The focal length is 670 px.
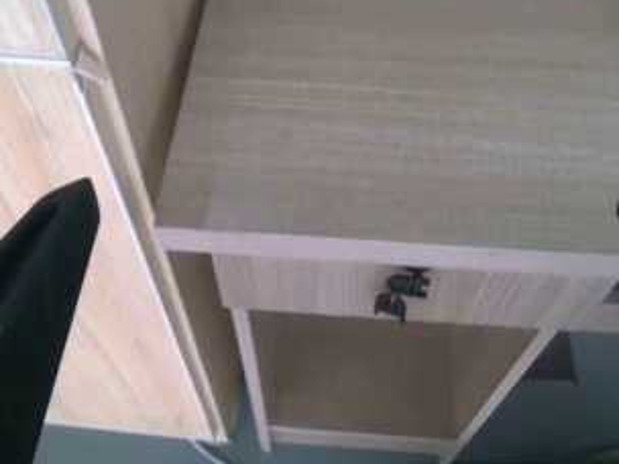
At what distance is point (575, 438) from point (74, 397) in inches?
29.58

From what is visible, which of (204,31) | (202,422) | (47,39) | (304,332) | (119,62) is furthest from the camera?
(304,332)

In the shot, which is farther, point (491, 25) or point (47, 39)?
point (491, 25)

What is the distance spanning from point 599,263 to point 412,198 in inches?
4.77

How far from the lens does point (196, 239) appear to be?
427mm

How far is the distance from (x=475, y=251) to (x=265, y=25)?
242mm

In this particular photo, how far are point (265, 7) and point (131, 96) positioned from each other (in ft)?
0.551

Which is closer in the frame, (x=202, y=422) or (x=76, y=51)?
(x=76, y=51)

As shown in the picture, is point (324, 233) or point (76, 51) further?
point (324, 233)

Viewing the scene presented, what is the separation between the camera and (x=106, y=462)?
1.024m

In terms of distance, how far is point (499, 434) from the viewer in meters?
1.058

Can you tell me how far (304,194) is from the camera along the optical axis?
43.6 cm

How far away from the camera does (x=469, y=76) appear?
0.498 metres

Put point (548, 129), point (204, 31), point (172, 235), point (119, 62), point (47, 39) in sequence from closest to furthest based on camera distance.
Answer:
point (47, 39), point (119, 62), point (172, 235), point (548, 129), point (204, 31)

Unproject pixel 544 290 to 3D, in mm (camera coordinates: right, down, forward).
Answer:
(170, 42, 492)

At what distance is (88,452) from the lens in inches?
40.58

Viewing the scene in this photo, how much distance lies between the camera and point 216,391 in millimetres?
847

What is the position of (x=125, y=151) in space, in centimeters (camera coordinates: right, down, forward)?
(-11.8, -5.1, 43.0)

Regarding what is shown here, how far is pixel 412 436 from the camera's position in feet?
3.102

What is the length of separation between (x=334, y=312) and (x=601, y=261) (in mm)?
199

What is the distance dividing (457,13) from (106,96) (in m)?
0.293

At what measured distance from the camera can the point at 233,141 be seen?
1.503ft

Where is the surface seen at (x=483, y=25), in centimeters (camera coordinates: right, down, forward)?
(13.7, -16.1, 53.0)
